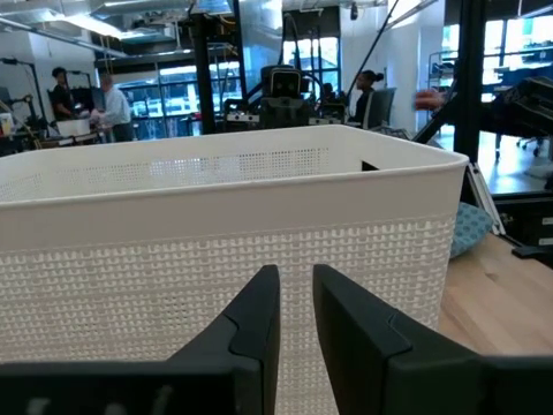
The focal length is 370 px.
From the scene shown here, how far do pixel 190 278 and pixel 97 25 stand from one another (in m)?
5.73

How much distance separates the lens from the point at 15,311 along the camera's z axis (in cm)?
17.5

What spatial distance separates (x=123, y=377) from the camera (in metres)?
0.03

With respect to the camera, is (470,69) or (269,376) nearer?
(269,376)

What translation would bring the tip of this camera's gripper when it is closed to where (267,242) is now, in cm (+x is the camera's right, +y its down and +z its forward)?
(-0.9, -0.4, 6.4)

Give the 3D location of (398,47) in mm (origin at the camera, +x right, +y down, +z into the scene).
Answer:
(1558, -2053, 4892)

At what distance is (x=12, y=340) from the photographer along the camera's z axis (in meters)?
0.18

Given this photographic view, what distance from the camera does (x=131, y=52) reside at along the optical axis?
4.98 m

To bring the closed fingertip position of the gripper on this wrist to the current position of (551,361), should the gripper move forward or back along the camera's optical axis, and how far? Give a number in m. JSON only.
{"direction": "back", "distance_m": 0.073}

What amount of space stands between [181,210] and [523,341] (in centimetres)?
38.9

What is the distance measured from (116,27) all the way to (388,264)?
570.7 cm

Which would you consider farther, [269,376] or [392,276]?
[392,276]

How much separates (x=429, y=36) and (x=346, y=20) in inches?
41.97

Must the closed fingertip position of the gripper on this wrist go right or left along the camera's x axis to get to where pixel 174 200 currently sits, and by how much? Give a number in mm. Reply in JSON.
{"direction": "left", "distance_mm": 50}

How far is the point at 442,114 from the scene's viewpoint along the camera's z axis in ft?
2.40

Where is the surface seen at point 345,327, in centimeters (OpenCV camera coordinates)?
(1.4, 2.5, 7.7)

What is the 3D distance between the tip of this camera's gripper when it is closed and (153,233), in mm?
84

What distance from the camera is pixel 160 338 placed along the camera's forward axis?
0.19 m

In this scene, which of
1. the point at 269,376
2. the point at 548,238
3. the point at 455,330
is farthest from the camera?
the point at 548,238

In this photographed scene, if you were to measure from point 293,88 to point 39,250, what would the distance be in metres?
0.48

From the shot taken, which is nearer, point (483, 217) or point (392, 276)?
point (392, 276)

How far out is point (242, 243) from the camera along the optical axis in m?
0.17

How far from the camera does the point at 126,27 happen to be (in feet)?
16.00

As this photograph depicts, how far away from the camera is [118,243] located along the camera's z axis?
0.17 m

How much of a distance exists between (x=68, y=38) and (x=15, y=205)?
18.787ft

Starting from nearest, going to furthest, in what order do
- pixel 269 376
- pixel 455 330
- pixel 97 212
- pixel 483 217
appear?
pixel 269 376 < pixel 97 212 < pixel 455 330 < pixel 483 217

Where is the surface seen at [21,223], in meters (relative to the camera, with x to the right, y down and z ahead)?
(-0.115, 0.007, 0.161)
